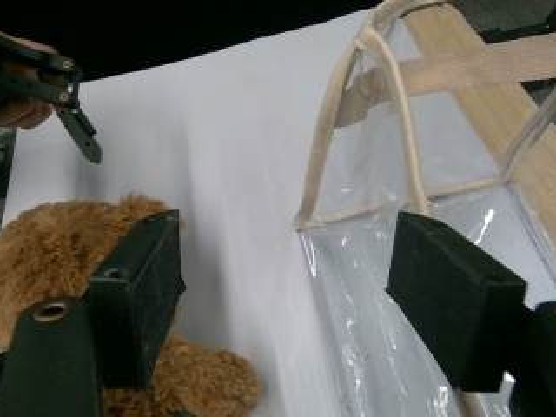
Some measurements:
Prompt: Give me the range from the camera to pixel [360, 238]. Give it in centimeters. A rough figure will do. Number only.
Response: 34

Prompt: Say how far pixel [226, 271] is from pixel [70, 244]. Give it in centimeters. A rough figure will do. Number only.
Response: 14

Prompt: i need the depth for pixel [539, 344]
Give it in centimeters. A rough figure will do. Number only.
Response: 6

